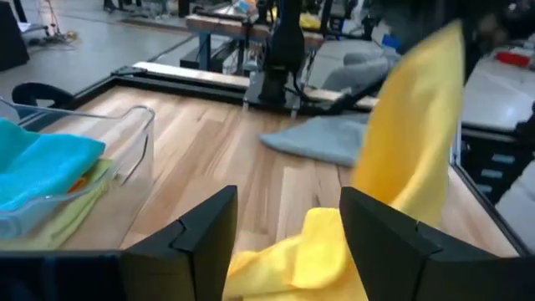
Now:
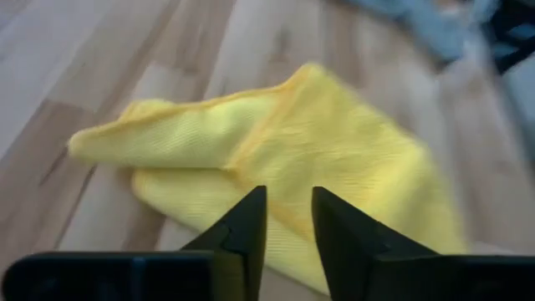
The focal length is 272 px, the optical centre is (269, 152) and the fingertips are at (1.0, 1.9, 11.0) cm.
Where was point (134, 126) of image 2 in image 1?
[239, 272]
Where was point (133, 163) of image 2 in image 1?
[244, 293]
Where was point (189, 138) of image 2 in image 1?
[267, 273]
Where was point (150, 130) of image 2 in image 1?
[247, 273]
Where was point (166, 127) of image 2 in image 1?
[254, 269]
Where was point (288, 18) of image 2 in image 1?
[316, 187]
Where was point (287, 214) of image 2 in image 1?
out of view
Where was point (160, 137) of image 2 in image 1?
[253, 276]
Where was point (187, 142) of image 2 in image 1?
[267, 276]
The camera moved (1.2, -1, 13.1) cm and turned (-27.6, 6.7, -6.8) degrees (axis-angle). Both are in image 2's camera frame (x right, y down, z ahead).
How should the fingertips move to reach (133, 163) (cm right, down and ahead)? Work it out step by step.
In image 1: (244, 293)
Lens distortion: small
Corrected for the turn = (244, 293) rotated by (27.6, -6.7, 6.8) degrees = (208, 147)
Shift in x = 208 - 133 = 75 px
Pixels from centre = 208 - 269 = -61 px
Depth = (focal length * move right - pixels from centre * move ahead) / shift = (272 * 1.2 - (-61) * 13.1) / 75 = (326.4 - (-799.1)) / 75 = 1125.5 / 75 = 15.0 cm
Right of the camera = (x - centre x) * depth / focal length = (133 - 269) * 15.0 / 272 = -7.5 cm
Down from the camera = (y - centre y) * depth / focal length = (163 - 152) * 15.0 / 272 = 0.6 cm
From the fingertips = (right, down, depth) - fingertips = (-7.5, 0.6, 15.0) - (1.0, 1.9, 11.0) = (-8.5, -1.3, 4.0) cm
Between the fingers? no
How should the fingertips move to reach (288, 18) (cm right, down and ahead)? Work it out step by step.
In image 1: (316, 187)
Lens distortion: small
Corrected for the turn = (316, 187) rotated by (27.6, -6.7, 6.8) degrees = (288, 56)
Shift in y = 56 - 18 = 38 px
Pixels from centre = 56 - 152 = -96 px
Depth = (focal length * move down - pixels from centre * move ahead) / shift = (272 * (-1) - (-96) * 13.1) / 38 = (-272 - (-1257.6)) / 38 = 985.6 / 38 = 25.9 cm
Right of the camera = (x - centre x) * depth / focal length = (288 - 269) * 25.9 / 272 = 1.8 cm
Down from the camera = (y - centre y) * depth / focal length = (18 - 152) * 25.9 / 272 = -12.8 cm
From the fingertips = (right, down, depth) - fingertips = (1.8, -12.8, 25.9) - (1.0, 1.9, 11.0) = (0.8, -14.7, 14.9) cm
Between the fingers? no
